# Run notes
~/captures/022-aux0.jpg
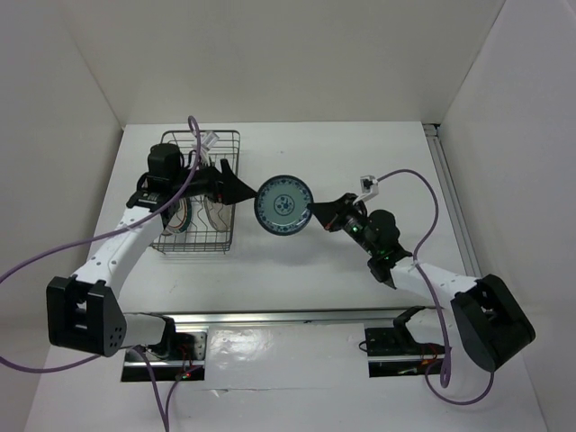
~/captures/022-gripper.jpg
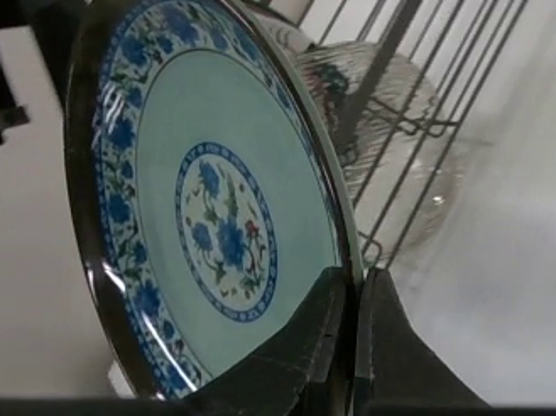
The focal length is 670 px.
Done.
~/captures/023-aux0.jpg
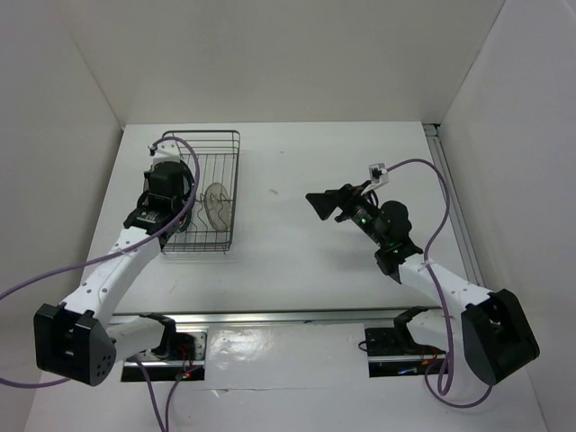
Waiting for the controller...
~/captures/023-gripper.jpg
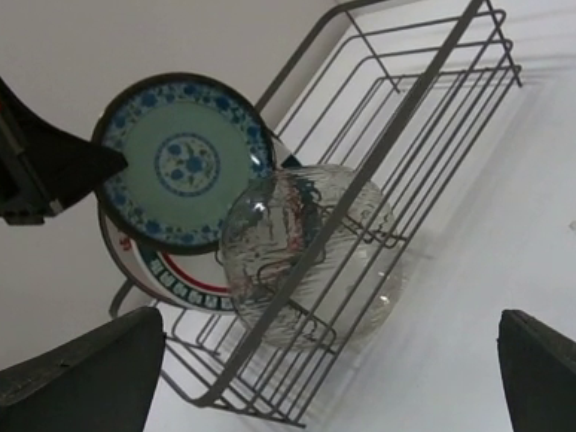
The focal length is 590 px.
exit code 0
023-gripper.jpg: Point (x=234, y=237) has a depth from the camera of 45.9 cm.
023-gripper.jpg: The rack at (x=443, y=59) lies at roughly 44.2 cm from the camera.
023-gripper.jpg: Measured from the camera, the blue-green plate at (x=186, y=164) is 50.7 cm away.
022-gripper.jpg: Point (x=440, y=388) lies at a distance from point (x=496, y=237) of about 32.6 cm.
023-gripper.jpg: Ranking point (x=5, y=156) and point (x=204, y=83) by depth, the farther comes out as point (x=204, y=83).
